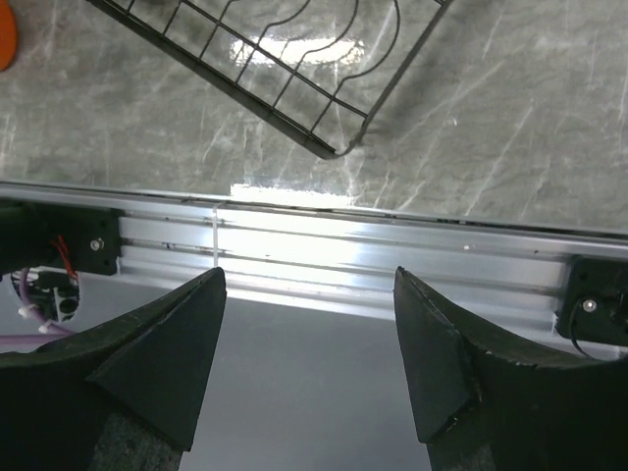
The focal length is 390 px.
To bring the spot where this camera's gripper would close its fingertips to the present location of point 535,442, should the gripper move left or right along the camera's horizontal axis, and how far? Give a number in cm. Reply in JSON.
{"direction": "right", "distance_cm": 3.6}

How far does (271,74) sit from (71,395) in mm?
303

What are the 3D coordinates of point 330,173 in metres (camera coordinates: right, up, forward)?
(0.007, 0.051, 0.328)

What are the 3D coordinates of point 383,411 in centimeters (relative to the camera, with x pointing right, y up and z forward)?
(5.9, -17.0, 36.8)

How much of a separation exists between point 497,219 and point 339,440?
264 millimetres

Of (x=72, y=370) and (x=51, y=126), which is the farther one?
(x=51, y=126)

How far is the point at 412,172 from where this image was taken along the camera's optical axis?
313 mm

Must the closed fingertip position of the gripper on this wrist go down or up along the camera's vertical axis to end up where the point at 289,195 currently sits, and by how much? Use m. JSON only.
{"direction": "up", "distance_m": 0.052}

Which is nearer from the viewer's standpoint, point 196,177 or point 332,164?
point 332,164

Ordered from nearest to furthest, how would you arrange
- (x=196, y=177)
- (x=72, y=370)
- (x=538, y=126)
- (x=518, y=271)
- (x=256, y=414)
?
(x=72, y=370) → (x=538, y=126) → (x=518, y=271) → (x=196, y=177) → (x=256, y=414)

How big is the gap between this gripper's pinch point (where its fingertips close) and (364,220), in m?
0.19

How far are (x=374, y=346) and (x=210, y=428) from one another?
21.4 cm

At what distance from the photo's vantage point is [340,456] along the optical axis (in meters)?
0.39

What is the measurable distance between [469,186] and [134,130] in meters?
0.30

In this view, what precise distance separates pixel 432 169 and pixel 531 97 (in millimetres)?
86

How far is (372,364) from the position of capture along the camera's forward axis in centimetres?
36.0

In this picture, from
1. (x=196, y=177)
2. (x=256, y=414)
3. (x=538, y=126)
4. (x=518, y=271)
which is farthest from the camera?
(x=256, y=414)

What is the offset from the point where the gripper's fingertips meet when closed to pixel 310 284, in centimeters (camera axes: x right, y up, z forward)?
(-0.5, -2.8, 20.6)

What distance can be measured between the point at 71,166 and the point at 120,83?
10.2 centimetres

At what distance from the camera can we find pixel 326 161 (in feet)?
1.07

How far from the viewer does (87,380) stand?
64 mm

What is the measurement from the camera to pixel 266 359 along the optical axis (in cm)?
38.4

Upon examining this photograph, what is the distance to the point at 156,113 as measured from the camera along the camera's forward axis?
34.9 cm

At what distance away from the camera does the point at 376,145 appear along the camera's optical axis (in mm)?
314

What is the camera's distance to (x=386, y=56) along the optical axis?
29.5 cm

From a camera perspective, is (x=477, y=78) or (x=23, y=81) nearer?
(x=477, y=78)

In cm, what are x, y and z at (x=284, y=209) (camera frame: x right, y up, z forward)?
(-3.4, 2.2, 34.7)
